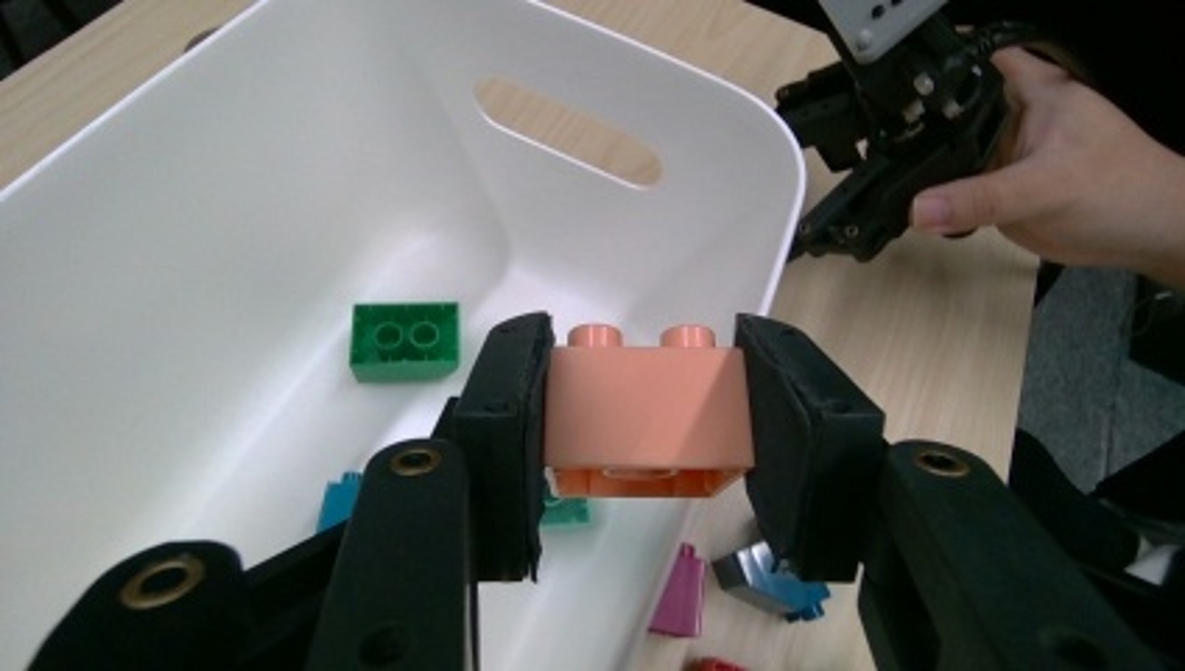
Between the white bin and the green brick at (406, 336), the one closer to the camera is the white bin.
The real-world width of the green brick at (406, 336) is close to 4.6 cm.
The depth at the orange brick at (644, 412) is 9.6 cm.
